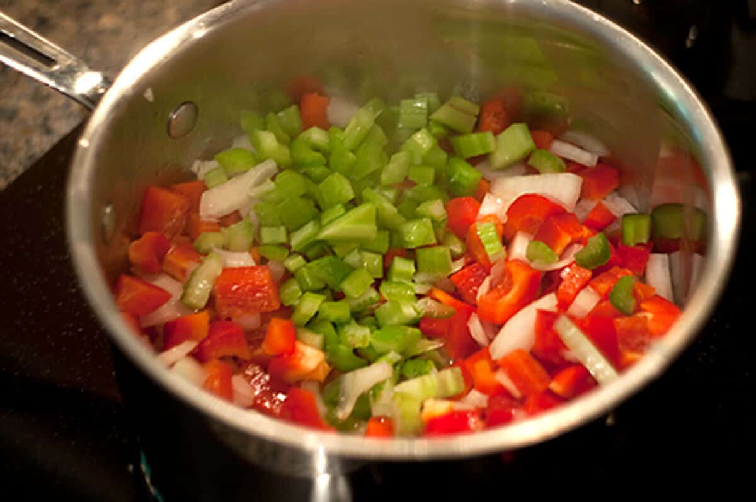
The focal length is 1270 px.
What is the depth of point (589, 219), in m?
0.405
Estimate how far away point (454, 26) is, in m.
0.399
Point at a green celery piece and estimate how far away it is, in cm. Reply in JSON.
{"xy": [352, 225], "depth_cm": 39.1}
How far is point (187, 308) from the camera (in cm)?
38.2
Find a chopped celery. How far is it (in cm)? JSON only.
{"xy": [511, 146], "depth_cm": 41.4}
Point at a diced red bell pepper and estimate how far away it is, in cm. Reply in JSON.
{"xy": [509, 293], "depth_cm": 37.9}
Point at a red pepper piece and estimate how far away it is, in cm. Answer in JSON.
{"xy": [246, 291], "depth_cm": 38.1}
